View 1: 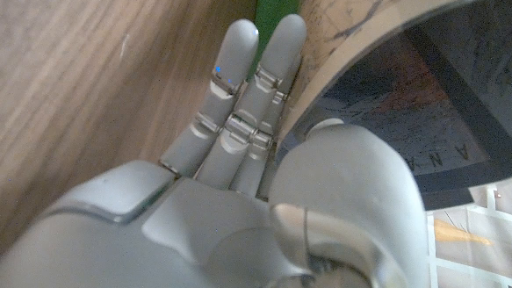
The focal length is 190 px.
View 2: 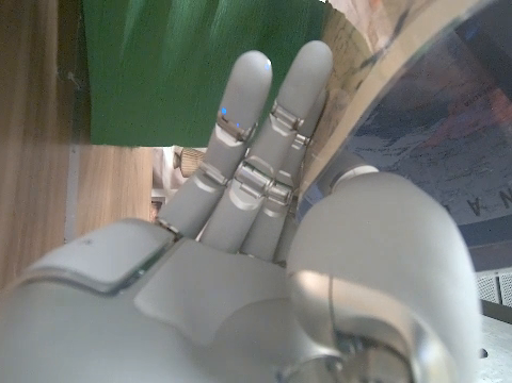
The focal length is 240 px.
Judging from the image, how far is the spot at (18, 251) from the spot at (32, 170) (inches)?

3.1

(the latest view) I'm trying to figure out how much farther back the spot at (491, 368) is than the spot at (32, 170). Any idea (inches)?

17.0

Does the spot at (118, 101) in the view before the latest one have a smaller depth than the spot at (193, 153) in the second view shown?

Yes.

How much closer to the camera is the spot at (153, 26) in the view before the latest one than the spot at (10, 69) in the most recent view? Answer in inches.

4.4

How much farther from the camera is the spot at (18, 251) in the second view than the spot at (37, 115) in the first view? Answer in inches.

6.6

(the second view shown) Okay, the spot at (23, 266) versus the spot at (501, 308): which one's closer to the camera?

spot at (23, 266)

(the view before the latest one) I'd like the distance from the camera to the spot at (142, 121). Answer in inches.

5.9

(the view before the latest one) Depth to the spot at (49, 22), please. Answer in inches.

3.6

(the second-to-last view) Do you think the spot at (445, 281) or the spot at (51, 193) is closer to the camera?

spot at (51, 193)

